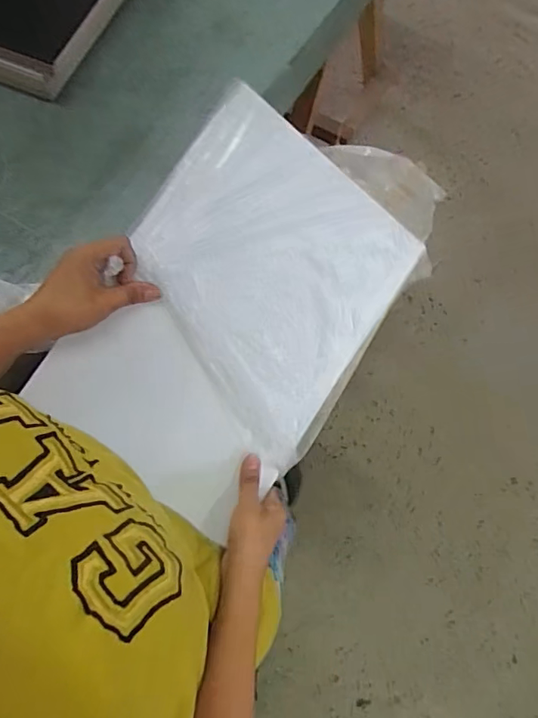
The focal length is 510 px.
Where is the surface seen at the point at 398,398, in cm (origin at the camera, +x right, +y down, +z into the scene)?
(36.7, 11.2, 144.2)

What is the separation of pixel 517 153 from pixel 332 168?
154.9cm

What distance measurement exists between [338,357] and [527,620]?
1.115 meters

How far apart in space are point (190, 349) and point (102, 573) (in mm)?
274

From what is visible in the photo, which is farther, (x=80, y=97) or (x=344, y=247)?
(x=80, y=97)

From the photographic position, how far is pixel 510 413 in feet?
4.602

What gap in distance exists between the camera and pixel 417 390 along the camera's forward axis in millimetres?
1447

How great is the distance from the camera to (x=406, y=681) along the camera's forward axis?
1.231m

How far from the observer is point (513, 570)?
1.291 metres

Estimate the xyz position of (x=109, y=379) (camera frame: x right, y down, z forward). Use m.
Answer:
(-0.153, 0.019, 0.490)

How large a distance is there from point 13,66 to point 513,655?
154.1 cm

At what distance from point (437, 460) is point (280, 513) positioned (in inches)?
39.09

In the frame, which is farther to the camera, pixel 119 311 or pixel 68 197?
pixel 68 197

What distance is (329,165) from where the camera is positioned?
520mm

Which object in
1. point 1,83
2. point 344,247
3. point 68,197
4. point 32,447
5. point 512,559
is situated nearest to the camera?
point 32,447

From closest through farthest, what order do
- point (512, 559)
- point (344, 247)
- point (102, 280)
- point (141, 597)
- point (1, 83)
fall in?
1. point (141, 597)
2. point (102, 280)
3. point (344, 247)
4. point (1, 83)
5. point (512, 559)

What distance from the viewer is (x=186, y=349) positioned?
504 mm

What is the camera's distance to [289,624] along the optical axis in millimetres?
1285

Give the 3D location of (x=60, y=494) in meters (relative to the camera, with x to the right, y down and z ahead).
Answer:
(-0.118, 0.077, 0.287)

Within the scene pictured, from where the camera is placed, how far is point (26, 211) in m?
0.634

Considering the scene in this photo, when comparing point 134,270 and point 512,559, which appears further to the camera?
point 512,559

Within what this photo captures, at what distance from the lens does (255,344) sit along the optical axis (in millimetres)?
517

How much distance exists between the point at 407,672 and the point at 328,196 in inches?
47.32
